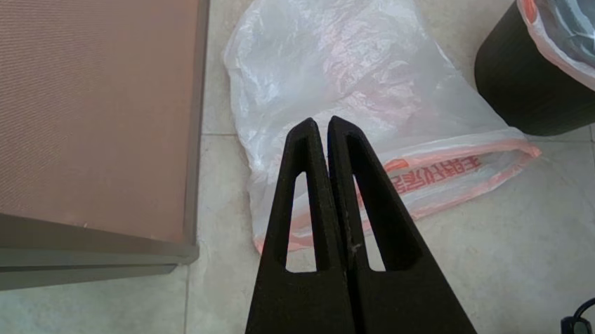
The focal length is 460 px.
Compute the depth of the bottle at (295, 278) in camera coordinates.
no bottle in view

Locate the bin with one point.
(532, 92)

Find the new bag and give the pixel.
(342, 50)

